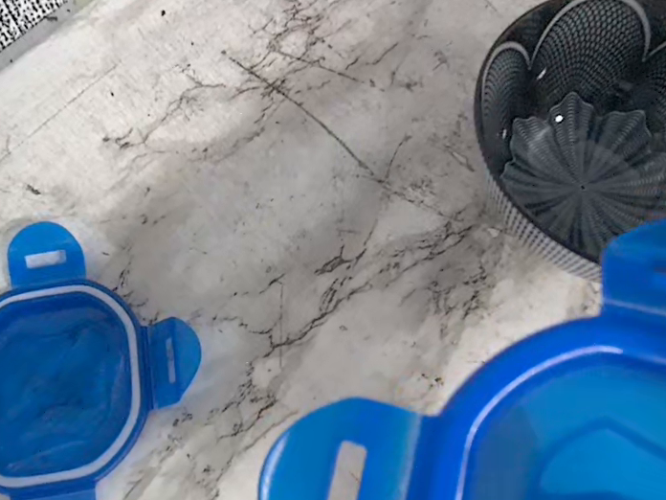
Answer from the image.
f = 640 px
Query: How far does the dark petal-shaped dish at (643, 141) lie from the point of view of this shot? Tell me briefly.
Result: The camera is 0.280 m from the dark petal-shaped dish at (643, 141).
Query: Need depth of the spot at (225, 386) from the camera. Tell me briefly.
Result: Roughly 0.246 m from the viewpoint.
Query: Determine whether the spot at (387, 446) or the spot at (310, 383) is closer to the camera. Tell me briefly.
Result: That's the spot at (387, 446).
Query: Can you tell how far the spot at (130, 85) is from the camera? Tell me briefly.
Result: The depth is 0.295 m.
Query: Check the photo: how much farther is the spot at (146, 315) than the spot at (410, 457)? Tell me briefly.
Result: Roughly 0.144 m.
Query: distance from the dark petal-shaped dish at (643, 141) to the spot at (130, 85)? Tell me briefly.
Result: Around 0.220 m, point to point.
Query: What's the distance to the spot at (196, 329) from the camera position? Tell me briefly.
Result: About 0.253 m from the camera.
